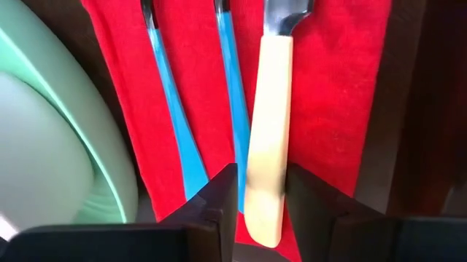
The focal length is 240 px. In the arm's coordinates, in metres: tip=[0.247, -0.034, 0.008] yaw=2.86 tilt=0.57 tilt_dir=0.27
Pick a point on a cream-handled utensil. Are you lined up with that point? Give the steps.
Cream-handled utensil: at (267, 131)
Spot straight below the gripper: (260, 171)
Error right in the picture ≈ 0.001 m
Error up in the picture ≈ 0.022 m
Picture right, in the arm's axes = (cos(yaw), sin(yaw)) = (cos(2.86), sin(2.86)) = (-0.961, 0.278)
Picture up, in the arm's axes = (-sin(yaw), cos(yaw)) = (-0.278, -0.961)
Move = error right × picture right + error up × picture up = 0.001 × (-0.961, 0.278) + 0.022 × (-0.278, -0.961) = (-0.007, -0.021) m
Target = tip + move = (0.247, -0.034) + (-0.007, -0.021) = (0.240, -0.055) m
Distance to move = √((-0.007)² + (-0.021)²) = 0.022 m
Lined up (within 0.02 m)? 0.022 ≥ 0.02, so no
